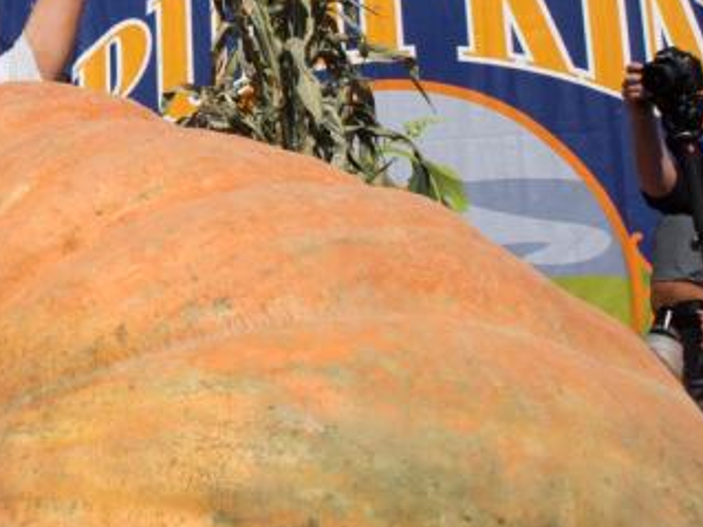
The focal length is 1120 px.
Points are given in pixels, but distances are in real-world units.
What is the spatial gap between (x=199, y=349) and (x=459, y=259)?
0.36 m

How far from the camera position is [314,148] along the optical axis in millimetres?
2779

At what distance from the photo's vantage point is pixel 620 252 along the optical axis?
19.8ft

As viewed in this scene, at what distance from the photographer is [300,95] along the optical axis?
2754mm

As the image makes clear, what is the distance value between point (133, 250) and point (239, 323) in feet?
0.47

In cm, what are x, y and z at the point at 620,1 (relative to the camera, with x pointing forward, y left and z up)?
(627, -144, 142)

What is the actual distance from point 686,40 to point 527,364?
17.7ft

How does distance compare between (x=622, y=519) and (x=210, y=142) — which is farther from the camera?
(x=210, y=142)

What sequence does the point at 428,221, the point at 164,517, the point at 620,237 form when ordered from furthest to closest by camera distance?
the point at 620,237, the point at 428,221, the point at 164,517

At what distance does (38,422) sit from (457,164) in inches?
212

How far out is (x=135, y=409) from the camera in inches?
39.5

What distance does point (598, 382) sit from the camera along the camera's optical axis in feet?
3.97

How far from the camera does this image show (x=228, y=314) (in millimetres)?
1110

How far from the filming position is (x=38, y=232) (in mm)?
1186

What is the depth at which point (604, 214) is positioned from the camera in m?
6.05

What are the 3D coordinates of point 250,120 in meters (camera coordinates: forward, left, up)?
(2.83, 0.26, 0.36)

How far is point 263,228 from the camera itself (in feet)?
3.95

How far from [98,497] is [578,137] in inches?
215

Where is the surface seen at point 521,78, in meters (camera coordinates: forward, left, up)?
(6.25, -0.91, 1.01)

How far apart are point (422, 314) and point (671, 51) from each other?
2.09 m

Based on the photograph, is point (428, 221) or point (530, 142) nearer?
point (428, 221)

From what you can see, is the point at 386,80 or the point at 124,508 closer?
the point at 124,508

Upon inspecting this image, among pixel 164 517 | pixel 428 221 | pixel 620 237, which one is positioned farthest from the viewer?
pixel 620 237
